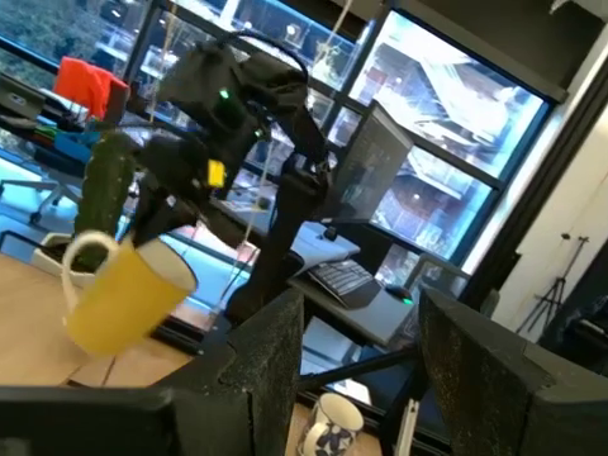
Any idea how far pixel (423, 386) is from pixel (556, 183) (cm)?
46.6
If I'm looking through this camera, how far away is pixel (312, 279) (cm)?
128.9
Quick one: depth of pixel (288, 69) (cm)?
46.8
